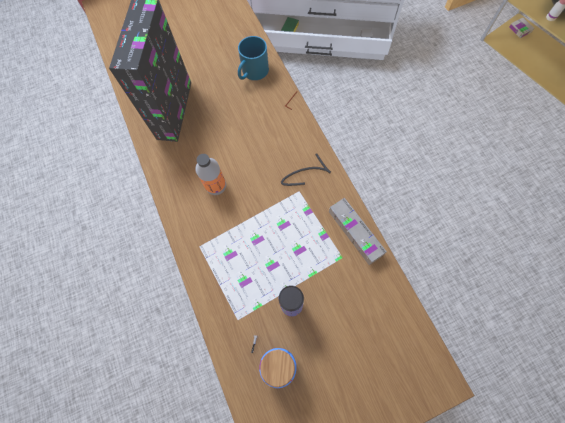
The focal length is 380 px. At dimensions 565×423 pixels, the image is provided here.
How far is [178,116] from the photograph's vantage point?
105.9 cm

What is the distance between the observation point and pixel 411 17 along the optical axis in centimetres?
210.0

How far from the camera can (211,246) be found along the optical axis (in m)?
0.965

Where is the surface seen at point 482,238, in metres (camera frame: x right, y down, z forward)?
(0.874, 0.119, 1.658)

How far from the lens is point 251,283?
93.0 cm

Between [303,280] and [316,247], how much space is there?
9.0cm

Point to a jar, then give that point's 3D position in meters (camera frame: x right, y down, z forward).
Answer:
(277, 367), at (-0.009, 0.313, 0.759)

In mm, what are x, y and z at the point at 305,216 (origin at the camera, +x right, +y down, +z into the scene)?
(60, 14, 984)

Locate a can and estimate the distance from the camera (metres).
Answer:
[291,300], 0.781 metres

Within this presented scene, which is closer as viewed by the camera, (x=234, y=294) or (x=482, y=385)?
(x=234, y=294)

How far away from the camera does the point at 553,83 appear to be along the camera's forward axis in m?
1.911

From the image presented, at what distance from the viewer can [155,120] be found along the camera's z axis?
97.8 cm

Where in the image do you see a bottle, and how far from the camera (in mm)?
(210, 175), 911 mm

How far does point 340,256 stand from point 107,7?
111.9cm

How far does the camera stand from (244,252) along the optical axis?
95.7 centimetres

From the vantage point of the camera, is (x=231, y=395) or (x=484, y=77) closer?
(x=231, y=395)

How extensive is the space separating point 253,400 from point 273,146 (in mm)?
639

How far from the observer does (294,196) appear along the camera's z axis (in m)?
1.005

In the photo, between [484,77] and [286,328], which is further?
[484,77]

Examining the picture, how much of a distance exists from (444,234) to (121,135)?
161.7 cm
